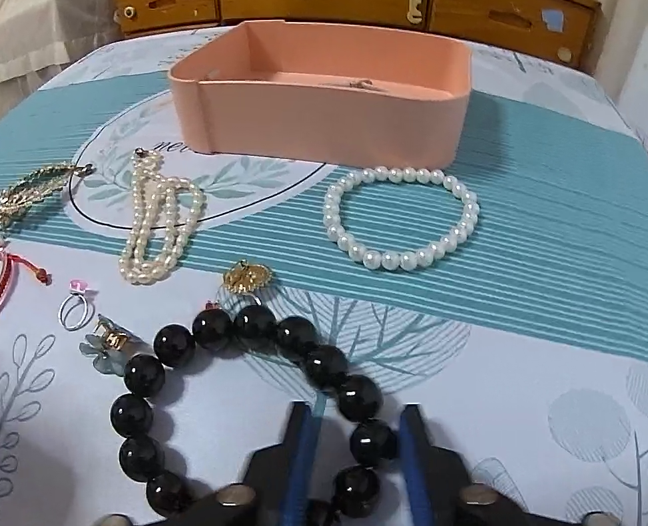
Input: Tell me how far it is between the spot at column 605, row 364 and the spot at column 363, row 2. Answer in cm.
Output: approx. 88.6 cm
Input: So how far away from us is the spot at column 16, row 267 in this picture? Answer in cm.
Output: approx. 18.7 cm
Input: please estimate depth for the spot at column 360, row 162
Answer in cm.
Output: approx. 21.9 cm
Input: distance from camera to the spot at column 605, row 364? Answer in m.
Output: approx. 0.135 m
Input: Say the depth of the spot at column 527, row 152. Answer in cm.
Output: approx. 23.8 cm
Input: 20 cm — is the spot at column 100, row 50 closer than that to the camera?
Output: nope
